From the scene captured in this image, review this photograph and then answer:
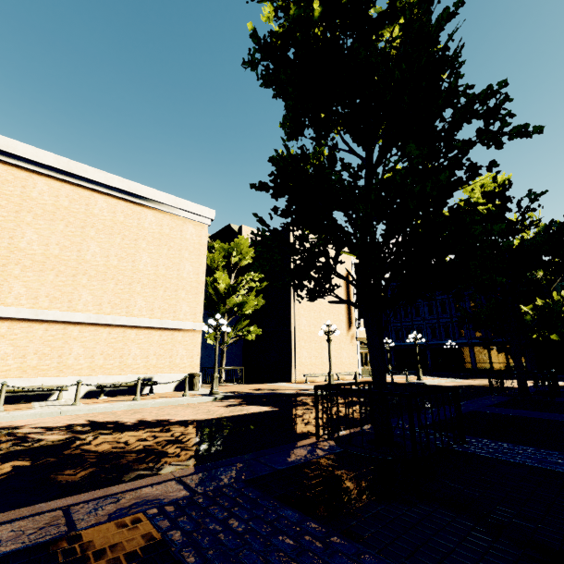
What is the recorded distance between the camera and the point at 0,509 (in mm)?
3396

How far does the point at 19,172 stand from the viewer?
12.3 metres

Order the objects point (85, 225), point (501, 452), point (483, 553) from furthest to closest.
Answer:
point (85, 225)
point (501, 452)
point (483, 553)

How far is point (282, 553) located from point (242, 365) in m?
23.2

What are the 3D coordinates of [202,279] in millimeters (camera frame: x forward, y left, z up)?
(17022, 4589, 118)

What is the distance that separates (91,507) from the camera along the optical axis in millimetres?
3190

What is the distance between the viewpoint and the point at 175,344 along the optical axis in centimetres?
1526

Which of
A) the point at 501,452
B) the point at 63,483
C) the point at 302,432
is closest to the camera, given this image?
the point at 63,483

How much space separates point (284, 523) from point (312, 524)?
0.89 feet

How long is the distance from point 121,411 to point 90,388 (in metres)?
3.87

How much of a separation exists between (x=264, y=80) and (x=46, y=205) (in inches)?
457

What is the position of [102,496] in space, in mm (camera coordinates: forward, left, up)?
(3423, 2111, -2511)

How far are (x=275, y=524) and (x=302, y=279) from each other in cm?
334

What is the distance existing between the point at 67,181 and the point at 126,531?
15219 mm

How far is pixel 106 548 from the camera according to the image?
99.9 inches

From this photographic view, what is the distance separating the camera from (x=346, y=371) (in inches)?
946

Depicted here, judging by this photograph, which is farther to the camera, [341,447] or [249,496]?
[341,447]

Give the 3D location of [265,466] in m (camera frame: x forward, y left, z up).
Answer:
(4.45, 0.25, -2.79)

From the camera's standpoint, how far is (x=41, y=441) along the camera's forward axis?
6.22 m

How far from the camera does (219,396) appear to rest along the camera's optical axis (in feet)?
41.7

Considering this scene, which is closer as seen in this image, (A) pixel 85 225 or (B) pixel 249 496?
(B) pixel 249 496

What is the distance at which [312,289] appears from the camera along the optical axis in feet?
22.8
